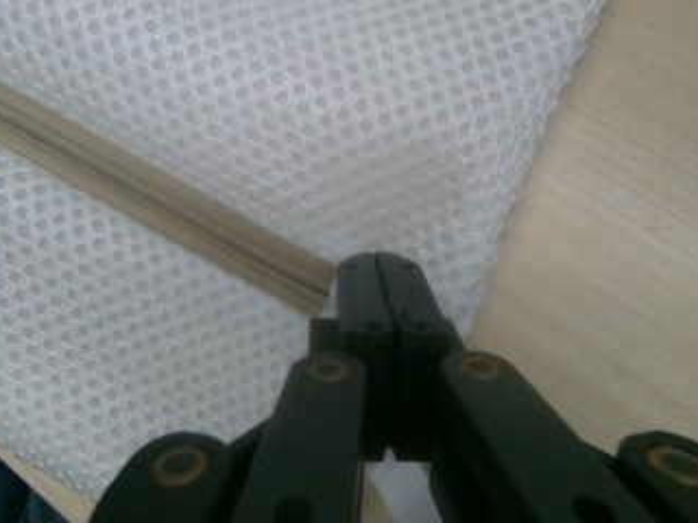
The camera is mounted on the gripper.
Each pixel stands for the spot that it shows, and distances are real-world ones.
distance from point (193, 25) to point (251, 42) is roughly 1.7 cm
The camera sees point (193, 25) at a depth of 11.9 cm.
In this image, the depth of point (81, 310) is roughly 12.0 cm.
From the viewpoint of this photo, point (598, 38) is 10.9 cm away.
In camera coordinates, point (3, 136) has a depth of 12.7 cm.
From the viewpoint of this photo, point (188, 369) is 11.6 cm away.
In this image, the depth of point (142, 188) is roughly 12.1 cm.
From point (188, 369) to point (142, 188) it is 4.8 cm.
